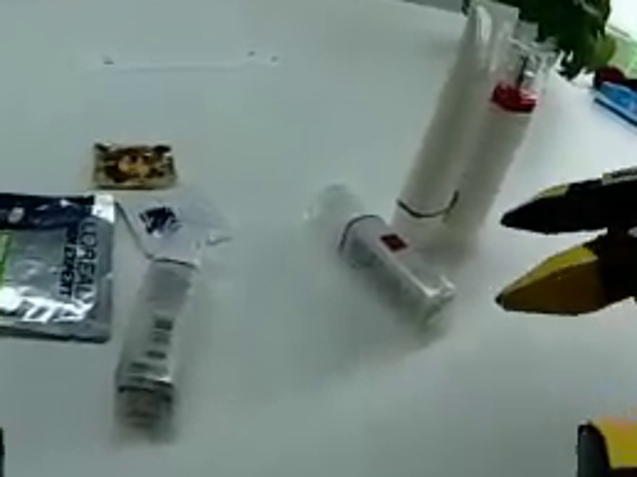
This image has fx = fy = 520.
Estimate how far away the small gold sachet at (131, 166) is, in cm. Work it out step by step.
True size ≈ 6.2 cm
Edges: (95, 166), (174, 166)
Apparent size = 174 - 95 = 79 px
Distance = focal length · true size / apparent size = 520 · 6.2 / 79 = 40.8 cm
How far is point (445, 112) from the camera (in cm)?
32.4
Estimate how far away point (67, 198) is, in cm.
33.2
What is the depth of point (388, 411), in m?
0.26
